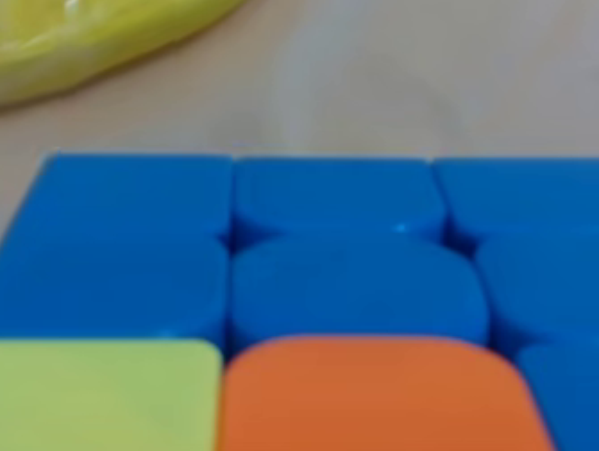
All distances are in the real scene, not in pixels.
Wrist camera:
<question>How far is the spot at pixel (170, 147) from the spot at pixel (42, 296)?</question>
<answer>27.3 cm</answer>
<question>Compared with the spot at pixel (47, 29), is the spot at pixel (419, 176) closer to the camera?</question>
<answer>yes</answer>
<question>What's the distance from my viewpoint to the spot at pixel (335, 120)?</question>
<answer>35.3 cm</answer>
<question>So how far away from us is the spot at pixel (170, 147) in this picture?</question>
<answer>35.5 cm</answer>
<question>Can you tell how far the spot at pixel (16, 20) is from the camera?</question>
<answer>33.6 cm</answer>
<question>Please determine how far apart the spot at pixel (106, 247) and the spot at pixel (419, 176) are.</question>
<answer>3.4 cm</answer>
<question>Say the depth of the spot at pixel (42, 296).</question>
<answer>8.4 cm</answer>
